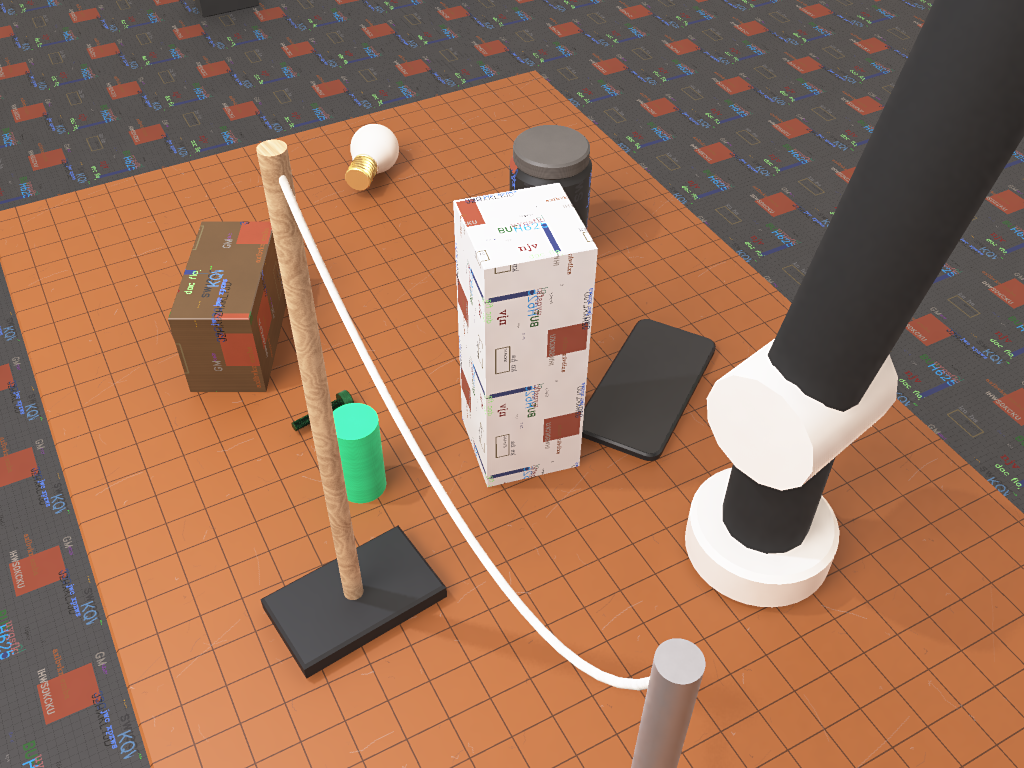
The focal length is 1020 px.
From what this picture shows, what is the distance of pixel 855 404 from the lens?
574 mm

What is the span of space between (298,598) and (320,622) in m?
0.024

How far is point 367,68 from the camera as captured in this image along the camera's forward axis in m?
2.724

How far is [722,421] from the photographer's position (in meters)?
0.606

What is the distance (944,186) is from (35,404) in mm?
1767

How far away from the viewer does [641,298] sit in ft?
2.954

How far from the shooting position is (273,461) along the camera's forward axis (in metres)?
0.766

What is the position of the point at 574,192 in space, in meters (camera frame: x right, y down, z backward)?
(0.053, -0.162, -0.868)

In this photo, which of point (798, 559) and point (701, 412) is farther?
point (701, 412)

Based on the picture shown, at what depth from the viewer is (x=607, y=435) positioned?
30.55 inches

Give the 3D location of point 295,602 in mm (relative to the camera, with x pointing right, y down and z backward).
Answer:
(-140, 142, -663)

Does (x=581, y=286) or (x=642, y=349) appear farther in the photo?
(x=642, y=349)

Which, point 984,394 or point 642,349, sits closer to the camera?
point 642,349

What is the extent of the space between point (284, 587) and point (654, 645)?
24.4cm

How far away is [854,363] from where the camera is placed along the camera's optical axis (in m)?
0.535

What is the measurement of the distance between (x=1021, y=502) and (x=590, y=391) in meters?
1.211

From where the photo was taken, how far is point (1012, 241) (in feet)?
7.276

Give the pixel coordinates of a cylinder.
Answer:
[360,451]
